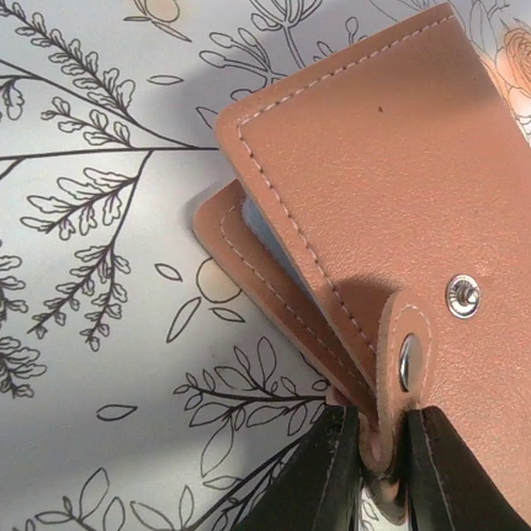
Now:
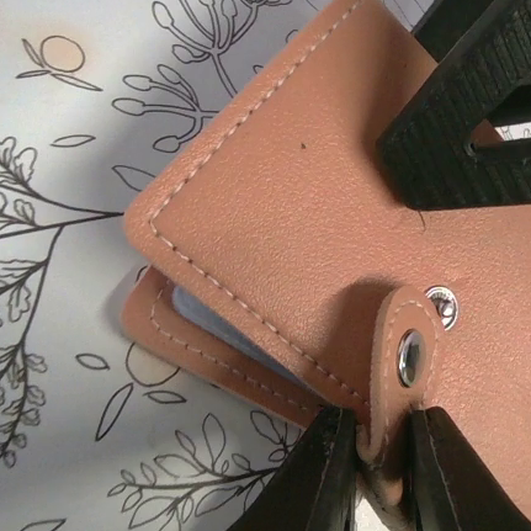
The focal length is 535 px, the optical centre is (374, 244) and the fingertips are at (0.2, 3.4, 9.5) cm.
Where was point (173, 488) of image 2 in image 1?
[229, 397]
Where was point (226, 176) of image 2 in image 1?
[310, 110]
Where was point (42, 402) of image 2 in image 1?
[124, 299]
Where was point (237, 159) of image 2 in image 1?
[320, 101]
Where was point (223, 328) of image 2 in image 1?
[282, 250]
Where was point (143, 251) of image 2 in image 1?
[227, 152]
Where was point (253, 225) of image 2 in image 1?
[322, 159]
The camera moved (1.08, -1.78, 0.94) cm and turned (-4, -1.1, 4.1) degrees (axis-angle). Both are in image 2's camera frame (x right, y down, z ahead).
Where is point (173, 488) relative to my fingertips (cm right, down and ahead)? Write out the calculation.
Same point in image 1: (229, 397)
Lens distortion: small
Corrected for the turn = (229, 397) rotated by (4, 1.1, -4.1) degrees = (252, 366)
Disparity in y = 366 - 488 = -122 px
Pixels from centre = 366 - 244 = 122 px
Depth = (focal length · move down - pixels from centre · move ahead) / disparity = (535 · (-1.78) - 122 · 0.94) / (-122) = (-952.3 - 114.68) / (-122) = -1066.98 / (-122) = 8.7 cm
Right of the camera = (x - centre x) · depth / focal length = (173 - 374) · 8.7 / 535 = -3.3 cm
Down from the camera = (y - centre y) · depth / focal length = (488 - 244) · 8.7 / 535 = 4.0 cm
Offset = (right, down, depth) - fingertips = (-3.3, 4.0, 8.7) - (0.2, 3.4, 9.5) = (-3.5, 0.6, -0.8) cm
Is that point where the fingertips would close? maybe
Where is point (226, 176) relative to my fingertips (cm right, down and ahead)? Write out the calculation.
Same point in image 1: (310, 110)
Lens distortion: small
Corrected for the turn = (310, 110) rotated by (4, 1.1, -4.1) degrees = (308, 75)
Disparity in y = 75 - 176 = -101 px
Pixels from centre = 75 - 244 = -169 px
Depth = (focal length · move down - pixels from centre · move ahead) / disparity = (535 · (-1.78) - (-169) · 0.94) / (-101) = (-952.3 - (-158.86)) / (-101) = -793.44 / (-101) = 7.9 cm
Right of the camera = (x - centre x) · depth / focal length = (226 - 374) · 7.9 / 535 = -2.2 cm
Down from the camera = (y - centre y) · depth / focal length = (176 - 244) · 7.9 / 535 = -1.0 cm
Offset = (right, down, depth) - fingertips = (-2.2, -1.0, 7.9) - (0.2, 3.4, 9.5) = (-2.4, -4.4, -1.6) cm
Is that point where the fingertips would close? no
